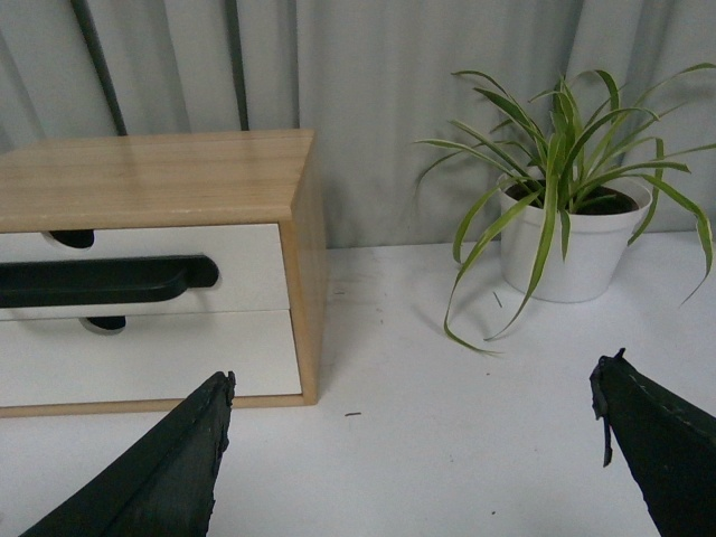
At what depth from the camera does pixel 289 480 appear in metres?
0.37

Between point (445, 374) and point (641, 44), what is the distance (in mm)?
476

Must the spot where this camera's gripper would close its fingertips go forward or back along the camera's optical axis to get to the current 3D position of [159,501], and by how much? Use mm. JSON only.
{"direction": "back", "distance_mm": 29}

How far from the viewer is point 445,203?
26.48 inches

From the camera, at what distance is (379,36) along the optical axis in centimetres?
53.8

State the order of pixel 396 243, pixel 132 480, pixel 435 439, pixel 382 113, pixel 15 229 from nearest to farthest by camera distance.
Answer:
pixel 132 480 → pixel 15 229 → pixel 435 439 → pixel 382 113 → pixel 396 243

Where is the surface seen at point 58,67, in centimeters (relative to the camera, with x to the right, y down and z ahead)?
(-36.3, -25.0, 53.4)

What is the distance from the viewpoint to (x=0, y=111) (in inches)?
22.17

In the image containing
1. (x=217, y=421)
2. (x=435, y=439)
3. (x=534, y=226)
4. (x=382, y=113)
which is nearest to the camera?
(x=217, y=421)

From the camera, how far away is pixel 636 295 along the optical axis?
1.889ft

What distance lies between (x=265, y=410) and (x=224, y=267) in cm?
16.6

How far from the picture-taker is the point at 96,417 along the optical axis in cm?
43.6

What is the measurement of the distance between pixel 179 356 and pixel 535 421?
1.094 feet

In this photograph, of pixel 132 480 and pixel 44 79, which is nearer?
pixel 132 480

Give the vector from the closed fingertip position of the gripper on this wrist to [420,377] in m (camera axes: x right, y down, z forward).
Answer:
(0.057, 0.087, 0.369)

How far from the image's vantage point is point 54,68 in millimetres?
534

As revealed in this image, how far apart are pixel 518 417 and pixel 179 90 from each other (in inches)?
21.54

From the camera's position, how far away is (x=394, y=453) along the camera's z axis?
0.39 meters

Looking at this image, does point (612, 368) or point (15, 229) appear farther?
point (15, 229)

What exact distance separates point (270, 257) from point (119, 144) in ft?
0.99

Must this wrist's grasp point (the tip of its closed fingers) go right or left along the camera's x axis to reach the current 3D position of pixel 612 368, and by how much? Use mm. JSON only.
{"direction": "right", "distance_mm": 46}

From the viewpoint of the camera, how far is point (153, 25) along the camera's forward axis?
517 millimetres

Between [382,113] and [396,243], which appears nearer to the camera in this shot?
[382,113]

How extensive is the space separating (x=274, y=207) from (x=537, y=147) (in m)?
0.39

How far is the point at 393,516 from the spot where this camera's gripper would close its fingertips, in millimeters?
296

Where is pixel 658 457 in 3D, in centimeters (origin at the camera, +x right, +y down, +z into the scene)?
(5.5, 3.4, 8.2)

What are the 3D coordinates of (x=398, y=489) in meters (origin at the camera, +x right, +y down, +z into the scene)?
(0.033, 0.177, 0.364)
